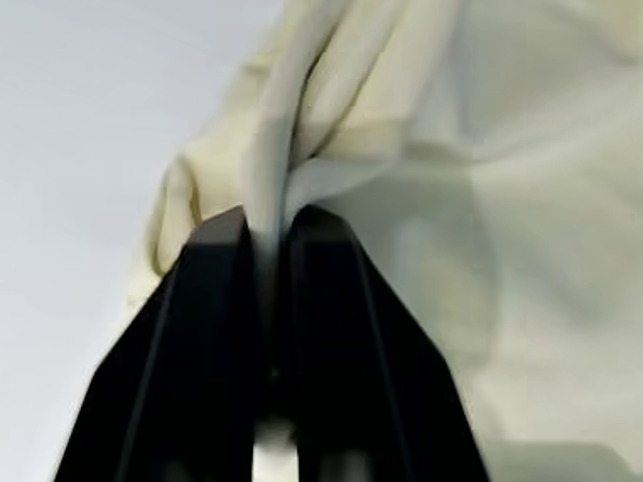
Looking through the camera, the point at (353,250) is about 74 mm away.
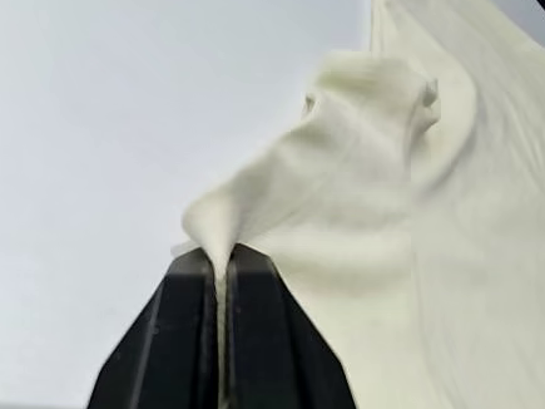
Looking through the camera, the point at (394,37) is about 245 mm away.
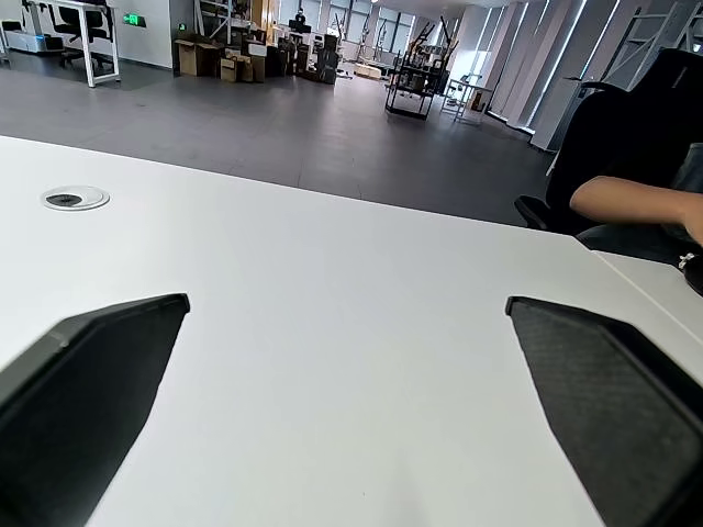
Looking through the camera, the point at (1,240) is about 278 mm away.
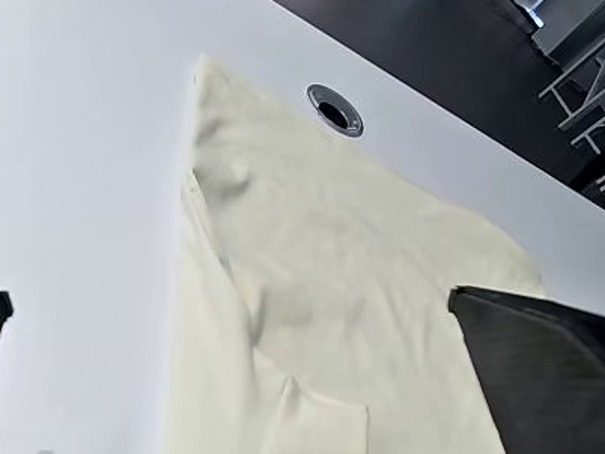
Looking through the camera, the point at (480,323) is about 90 mm away.
